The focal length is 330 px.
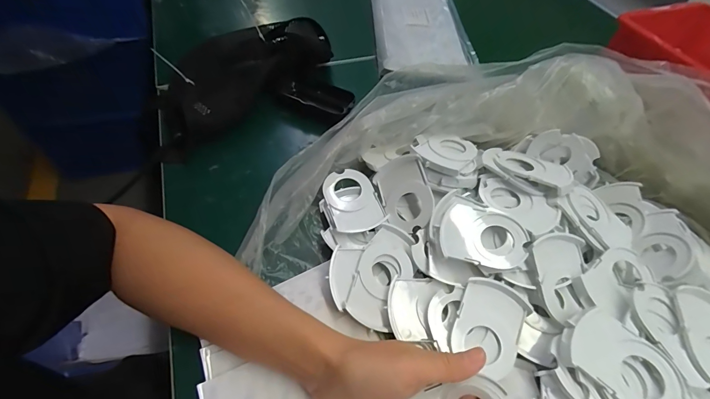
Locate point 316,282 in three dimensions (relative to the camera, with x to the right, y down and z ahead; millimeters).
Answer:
(-37, 80, 319)

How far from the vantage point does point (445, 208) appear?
0.33 metres

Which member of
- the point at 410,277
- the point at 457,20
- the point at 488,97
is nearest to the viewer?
the point at 410,277

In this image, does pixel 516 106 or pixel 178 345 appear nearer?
pixel 178 345

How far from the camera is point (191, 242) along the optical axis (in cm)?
28.7

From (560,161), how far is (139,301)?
0.43 metres

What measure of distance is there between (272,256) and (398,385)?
172mm

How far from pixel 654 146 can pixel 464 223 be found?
0.26m

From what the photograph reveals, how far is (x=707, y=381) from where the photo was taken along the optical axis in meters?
0.25

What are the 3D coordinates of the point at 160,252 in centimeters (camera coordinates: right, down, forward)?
(-15.8, 4.3, 27.2)

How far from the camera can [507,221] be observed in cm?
31.2

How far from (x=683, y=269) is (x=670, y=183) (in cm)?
13.2

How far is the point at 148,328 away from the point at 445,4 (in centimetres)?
118.9

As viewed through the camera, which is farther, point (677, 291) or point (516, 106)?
point (516, 106)

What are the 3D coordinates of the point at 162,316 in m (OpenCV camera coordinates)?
(-0.157, 0.096, 0.272)

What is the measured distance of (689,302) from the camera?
0.912 feet

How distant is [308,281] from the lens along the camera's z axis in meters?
0.32

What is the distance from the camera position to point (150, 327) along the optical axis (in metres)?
1.03

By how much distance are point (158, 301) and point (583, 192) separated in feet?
1.35

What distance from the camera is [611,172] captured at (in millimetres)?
411

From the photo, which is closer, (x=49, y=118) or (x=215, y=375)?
(x=215, y=375)

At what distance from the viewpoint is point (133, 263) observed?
0.874 ft

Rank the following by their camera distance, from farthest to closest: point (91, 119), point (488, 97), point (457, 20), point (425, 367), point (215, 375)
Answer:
point (91, 119) > point (457, 20) > point (488, 97) > point (215, 375) > point (425, 367)
